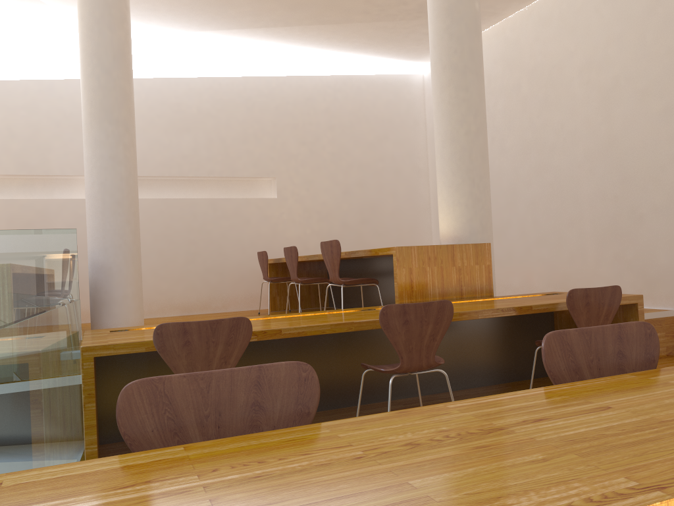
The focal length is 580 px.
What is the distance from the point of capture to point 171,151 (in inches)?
271

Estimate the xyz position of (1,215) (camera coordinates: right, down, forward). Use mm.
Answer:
(-3559, -395, 6195)

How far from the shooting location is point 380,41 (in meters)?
7.17

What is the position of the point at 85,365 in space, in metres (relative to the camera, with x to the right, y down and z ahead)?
(-1.04, 0.46, 2.40)

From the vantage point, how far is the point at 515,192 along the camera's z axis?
6536mm

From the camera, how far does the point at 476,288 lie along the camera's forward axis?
4.07m

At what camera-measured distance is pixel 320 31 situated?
674 cm

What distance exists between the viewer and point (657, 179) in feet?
16.0

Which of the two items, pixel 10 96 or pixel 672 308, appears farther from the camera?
pixel 10 96

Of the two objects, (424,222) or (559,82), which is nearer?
(559,82)

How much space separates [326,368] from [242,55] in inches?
201

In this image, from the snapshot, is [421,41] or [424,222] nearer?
[421,41]

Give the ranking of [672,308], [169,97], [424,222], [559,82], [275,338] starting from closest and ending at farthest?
[275,338], [672,308], [559,82], [169,97], [424,222]

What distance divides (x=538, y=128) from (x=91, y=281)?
463cm

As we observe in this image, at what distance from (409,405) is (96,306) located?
9.10 ft

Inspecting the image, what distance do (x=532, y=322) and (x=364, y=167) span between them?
4135 mm

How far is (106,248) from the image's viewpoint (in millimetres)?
4812

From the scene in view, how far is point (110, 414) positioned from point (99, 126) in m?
2.68

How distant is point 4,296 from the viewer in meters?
2.94

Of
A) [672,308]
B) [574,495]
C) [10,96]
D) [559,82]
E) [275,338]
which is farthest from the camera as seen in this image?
[10,96]

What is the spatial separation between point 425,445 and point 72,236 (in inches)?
107

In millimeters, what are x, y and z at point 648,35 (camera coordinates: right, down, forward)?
(2616, -1820, 4899)

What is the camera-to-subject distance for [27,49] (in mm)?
6454
